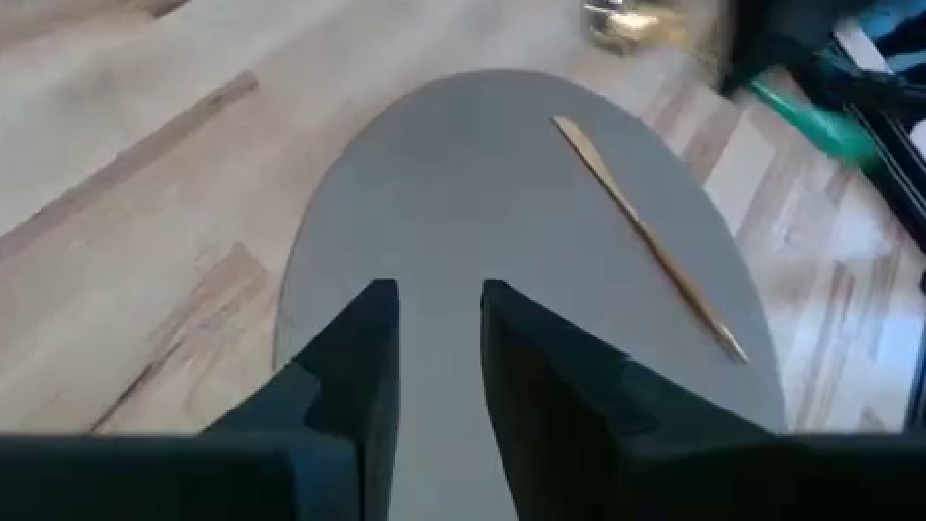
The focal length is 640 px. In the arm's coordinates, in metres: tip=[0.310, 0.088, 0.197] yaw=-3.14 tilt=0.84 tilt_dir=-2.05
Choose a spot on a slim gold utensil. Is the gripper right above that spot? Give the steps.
Slim gold utensil: pixel (571, 131)
Where the gripper would land: (200, 398)
Offset right in the image ≈ 0.231 m
Offset up in the image ≈ 0.186 m
Image right, in the arm's axes = (cos(yaw), sin(yaw)) = (cos(-3.14), sin(-3.14)) = (-1.000, -0.002)
Image up, in the arm's axes = (-sin(yaw), cos(yaw)) = (0.002, -1.000)
Move = offset right · image right + offset up · image up = 0.231 · (-1.000, -0.002) + 0.186 · (0.002, -1.000) = (-0.231, -0.186) m
Target = tip + move = (0.310, 0.088) + (-0.231, -0.186) = (0.079, -0.098) m
Distance to move = √((-0.231)² + (-0.186)²) = 0.297 m
Lined up (within 0.02 m)? 0.297 ≥ 0.02, so no
